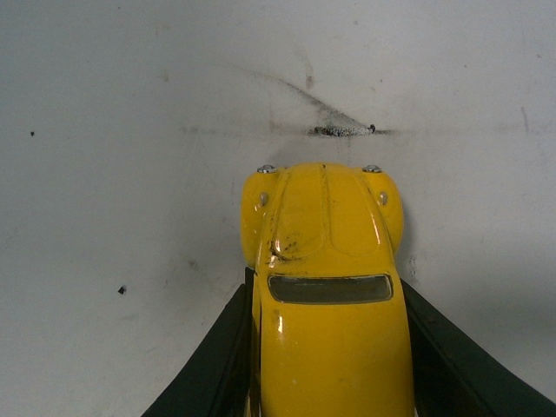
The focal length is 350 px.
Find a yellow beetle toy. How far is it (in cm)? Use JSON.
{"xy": [327, 287], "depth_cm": 8.3}
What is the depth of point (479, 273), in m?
0.119
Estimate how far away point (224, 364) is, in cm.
6.9
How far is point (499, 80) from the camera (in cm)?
13.2
